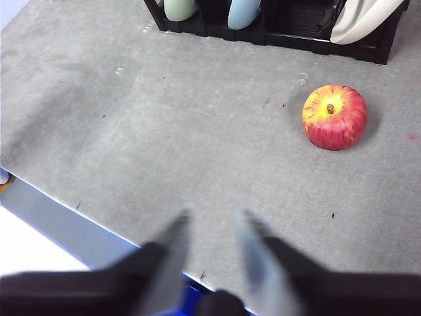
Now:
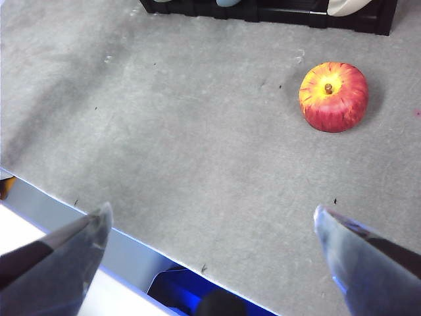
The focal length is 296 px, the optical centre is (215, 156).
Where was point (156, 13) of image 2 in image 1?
[167, 31]
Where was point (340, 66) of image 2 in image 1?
[342, 88]
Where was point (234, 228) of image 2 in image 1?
[234, 237]
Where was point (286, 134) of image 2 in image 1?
[288, 150]
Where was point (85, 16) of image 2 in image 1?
[99, 30]
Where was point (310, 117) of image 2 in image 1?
[312, 134]
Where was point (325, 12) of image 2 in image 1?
[328, 40]
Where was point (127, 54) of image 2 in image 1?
[138, 67]
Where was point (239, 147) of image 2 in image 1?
[242, 159]
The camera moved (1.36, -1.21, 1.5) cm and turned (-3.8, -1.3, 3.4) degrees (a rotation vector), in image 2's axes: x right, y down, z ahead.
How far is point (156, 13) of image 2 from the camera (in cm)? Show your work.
Same point in image 1: (167, 31)
Lens distortion: small
With the camera's turn undone = (167, 31) rotated by (3.8, 1.3, -3.4) degrees = (164, 11)
Parallax in x = 164 - 156 = 8 px, too small to triangulate
Depth by eye ≈ 53.8 cm
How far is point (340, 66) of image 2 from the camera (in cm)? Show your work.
Same point in image 1: (342, 88)
Lens distortion: small
With the camera's turn undone = (342, 88) rotated by (3.8, 1.3, -3.4) degrees = (348, 58)
Parallax in x = 348 - 340 = 8 px, too small to triangulate
Depth by eye ≈ 30.3 cm
